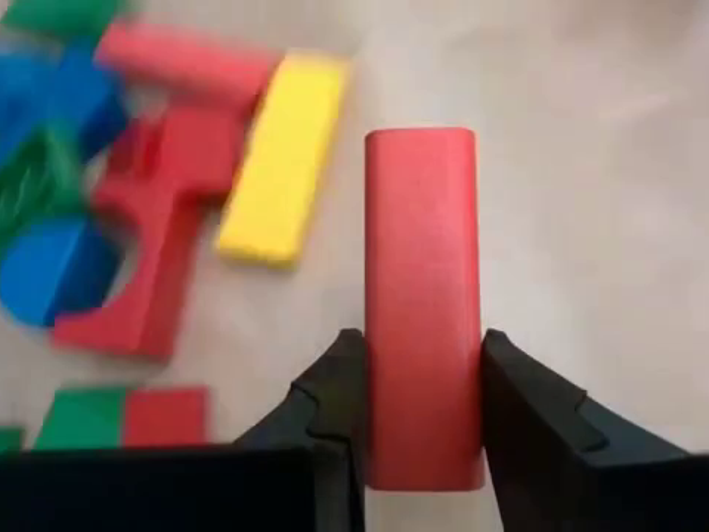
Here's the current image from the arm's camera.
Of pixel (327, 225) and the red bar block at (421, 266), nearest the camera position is the red bar block at (421, 266).
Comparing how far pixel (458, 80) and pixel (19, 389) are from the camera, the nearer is pixel (19, 389).
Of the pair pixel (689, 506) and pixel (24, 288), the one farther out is pixel (24, 288).
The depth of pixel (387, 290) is 9.3 cm.
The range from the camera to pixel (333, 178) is 20.9 cm.
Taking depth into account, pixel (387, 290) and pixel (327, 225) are 11.2 cm apart.
